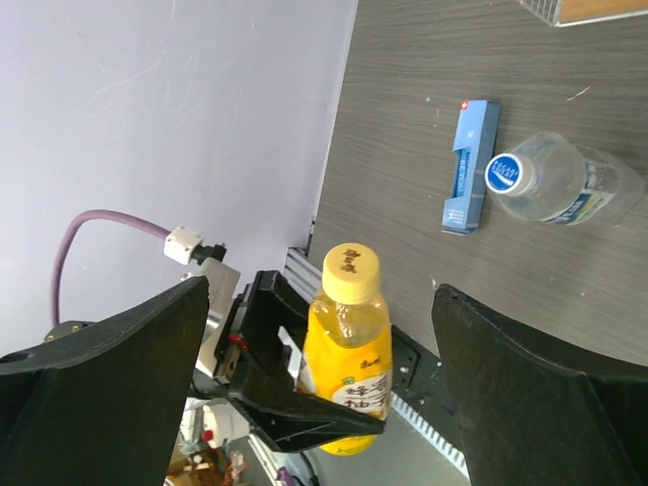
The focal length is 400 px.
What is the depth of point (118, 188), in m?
0.66
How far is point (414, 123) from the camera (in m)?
0.60
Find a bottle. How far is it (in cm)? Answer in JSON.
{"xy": [554, 181], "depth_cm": 28.7}
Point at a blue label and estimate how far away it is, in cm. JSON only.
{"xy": [502, 174], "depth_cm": 28.6}
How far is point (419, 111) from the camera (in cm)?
59.6
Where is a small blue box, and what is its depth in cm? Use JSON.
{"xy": [478, 122], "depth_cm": 48.1}
